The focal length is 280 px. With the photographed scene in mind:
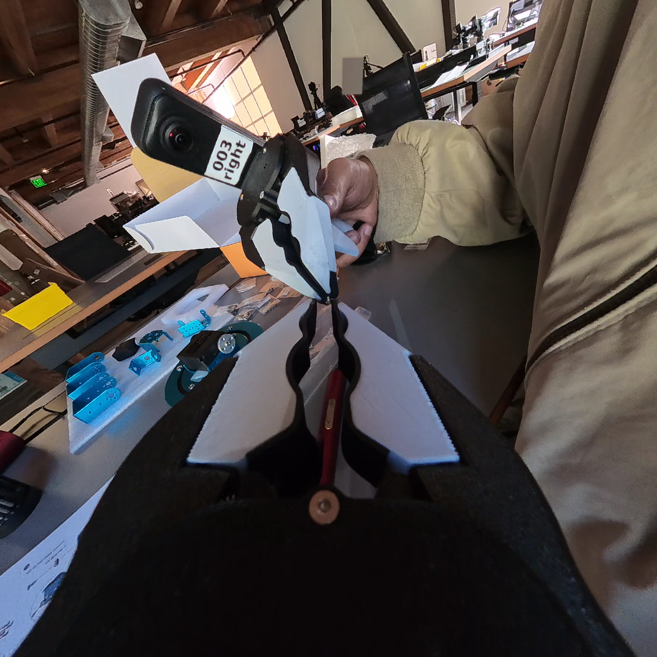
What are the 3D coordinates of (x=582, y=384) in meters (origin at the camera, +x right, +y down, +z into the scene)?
(0.148, 0.033, 0.161)

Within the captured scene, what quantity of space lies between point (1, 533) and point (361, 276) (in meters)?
0.57

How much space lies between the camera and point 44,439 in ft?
1.54

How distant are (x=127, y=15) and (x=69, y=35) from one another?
263.6cm

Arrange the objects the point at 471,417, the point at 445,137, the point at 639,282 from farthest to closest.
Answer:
the point at 445,137
the point at 639,282
the point at 471,417

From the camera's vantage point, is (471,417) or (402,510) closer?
(402,510)

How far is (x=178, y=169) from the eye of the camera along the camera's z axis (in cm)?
120.3

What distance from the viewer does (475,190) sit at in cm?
30.9

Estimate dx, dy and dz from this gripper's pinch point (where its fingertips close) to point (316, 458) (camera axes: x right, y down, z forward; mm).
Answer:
(-11, 130, 93)

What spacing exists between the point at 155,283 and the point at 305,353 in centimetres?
143.4

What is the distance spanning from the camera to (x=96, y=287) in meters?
1.32

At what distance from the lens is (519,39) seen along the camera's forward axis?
2.65 metres

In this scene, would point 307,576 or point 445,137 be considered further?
point 445,137

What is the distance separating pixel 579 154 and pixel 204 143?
0.25 meters

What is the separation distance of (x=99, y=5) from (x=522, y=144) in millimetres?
4956

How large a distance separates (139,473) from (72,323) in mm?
1395

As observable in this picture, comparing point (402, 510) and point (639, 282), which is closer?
point (402, 510)

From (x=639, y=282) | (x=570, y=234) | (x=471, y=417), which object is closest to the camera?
(x=471, y=417)

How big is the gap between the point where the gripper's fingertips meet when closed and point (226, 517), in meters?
0.12

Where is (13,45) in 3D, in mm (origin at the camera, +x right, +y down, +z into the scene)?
(-4272, -3840, 3742)

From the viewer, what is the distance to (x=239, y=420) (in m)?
0.07

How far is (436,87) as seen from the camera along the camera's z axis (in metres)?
1.96

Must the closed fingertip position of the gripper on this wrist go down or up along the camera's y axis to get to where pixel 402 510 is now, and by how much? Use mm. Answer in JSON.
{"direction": "down", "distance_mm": 48}

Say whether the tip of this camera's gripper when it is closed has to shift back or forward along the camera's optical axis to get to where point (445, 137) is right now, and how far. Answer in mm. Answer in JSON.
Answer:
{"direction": "forward", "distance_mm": 147}

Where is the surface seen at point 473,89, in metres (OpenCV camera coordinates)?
(1.106, -1.828, 2.108)

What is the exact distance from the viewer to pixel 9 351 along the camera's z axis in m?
1.05

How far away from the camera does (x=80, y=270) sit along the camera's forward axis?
180.8cm
